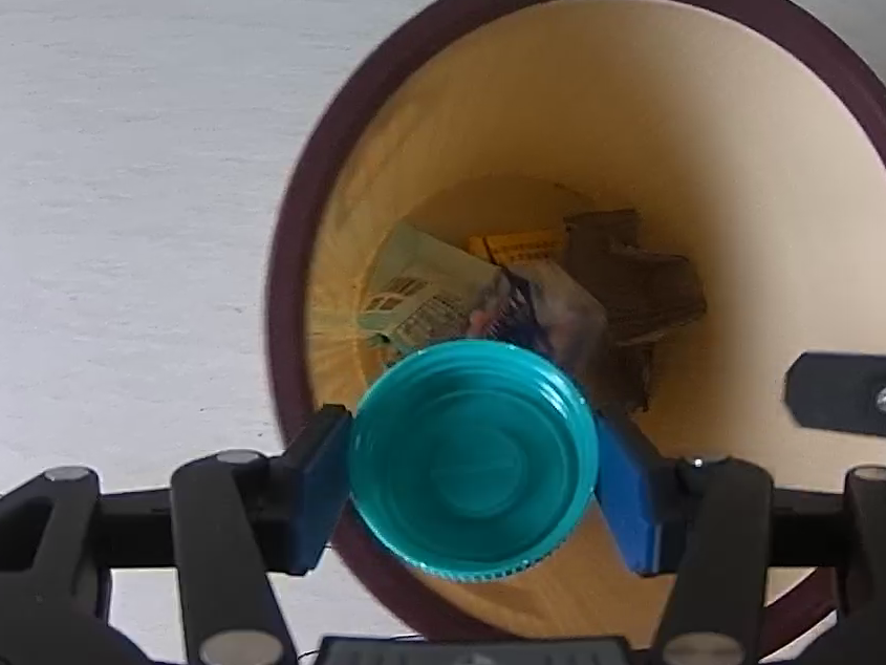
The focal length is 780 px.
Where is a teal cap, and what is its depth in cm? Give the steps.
Pixel: (471, 440)
Endpoints: (473, 340), (473, 580)
Size in the image = 580 - 340 = 240 px
Physical size ~ 4.5 cm
Distance = focal length * physical size / size in the image = 780 * 4.5 / 240 = 14.6 cm
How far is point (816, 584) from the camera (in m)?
0.23
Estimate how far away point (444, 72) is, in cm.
26.1
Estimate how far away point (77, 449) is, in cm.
42.9
